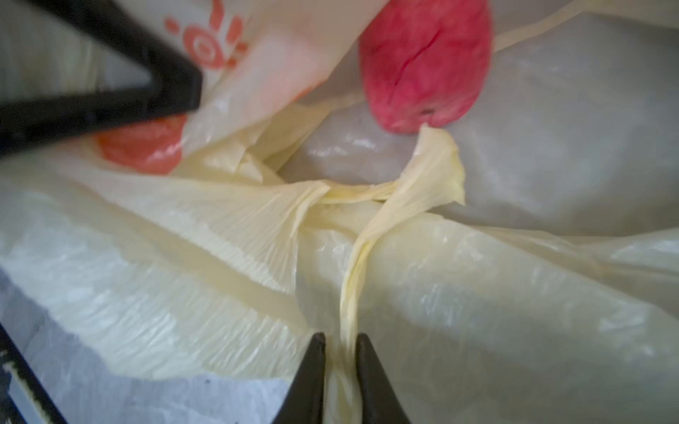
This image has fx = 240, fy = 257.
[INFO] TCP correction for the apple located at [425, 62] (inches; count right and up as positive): 2, 4
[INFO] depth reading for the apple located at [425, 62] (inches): 4
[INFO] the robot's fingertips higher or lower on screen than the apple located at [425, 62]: lower
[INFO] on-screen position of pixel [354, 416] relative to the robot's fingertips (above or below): below
